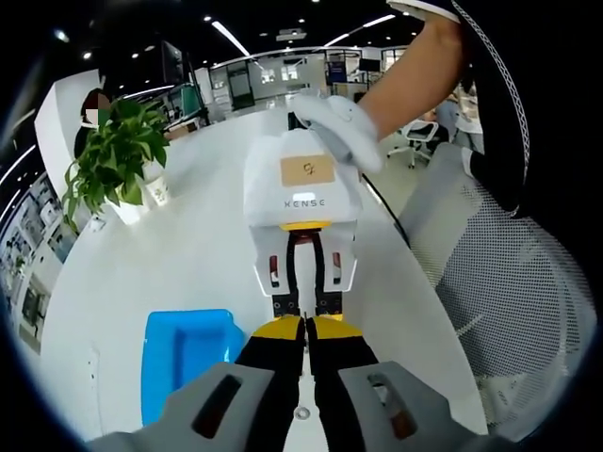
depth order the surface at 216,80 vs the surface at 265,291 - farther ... the surface at 216,80
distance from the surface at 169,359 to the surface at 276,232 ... 22.2 centimetres
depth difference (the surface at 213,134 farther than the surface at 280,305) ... 85.1 centimetres
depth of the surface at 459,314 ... 19.5 centimetres
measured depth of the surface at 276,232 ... 15.9 centimetres
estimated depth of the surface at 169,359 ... 16.6 centimetres
